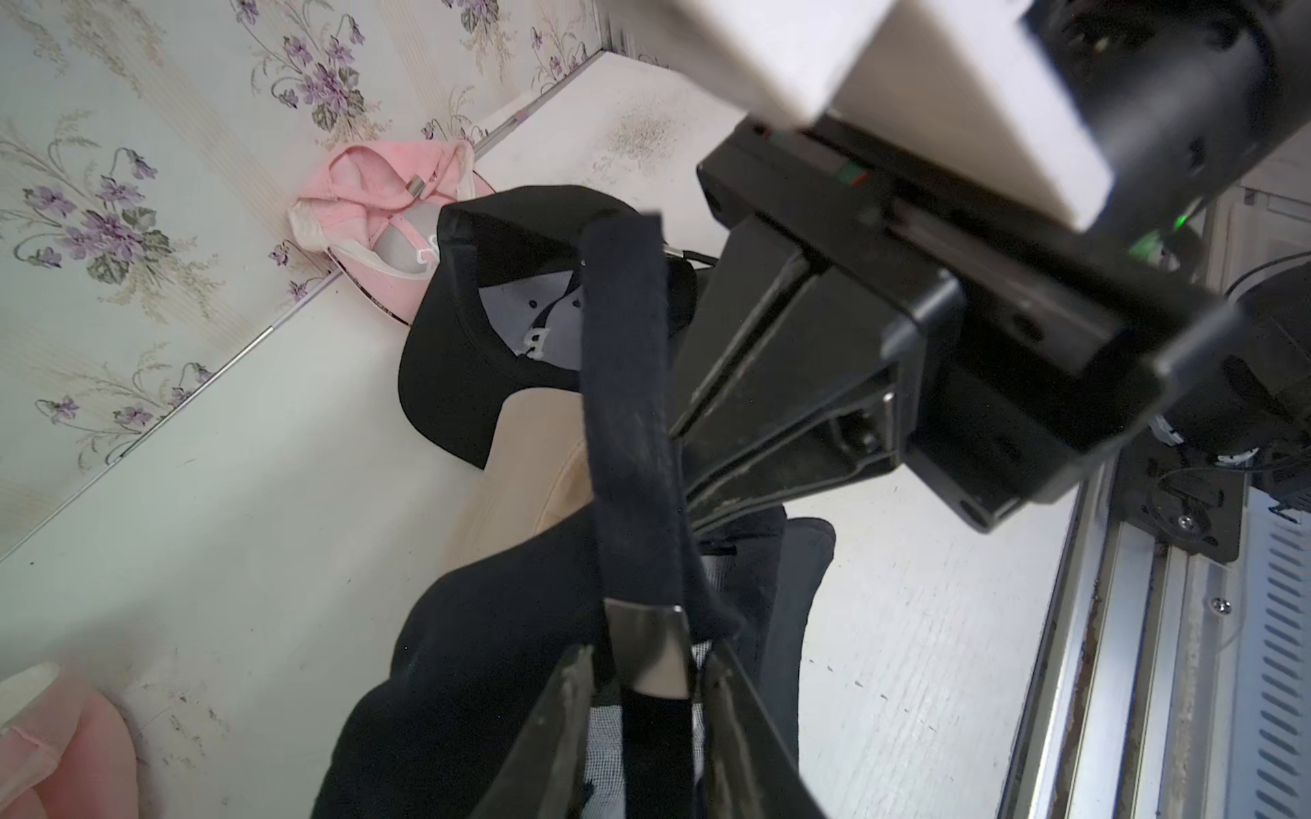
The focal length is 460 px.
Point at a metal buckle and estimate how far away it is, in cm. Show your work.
Pixel: (646, 650)
Endpoints: (612, 649), (690, 648)
Apparent size = sqrt((690 - 612)^2 + (649 - 648)^2) = 78 px
Actual size: about 1.4 cm
Distance = focal length * actual size / apparent size = 460 * 1.4 / 78 = 8.3 cm
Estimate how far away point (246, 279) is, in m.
0.485
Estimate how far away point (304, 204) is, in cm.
47.5
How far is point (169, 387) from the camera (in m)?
0.464
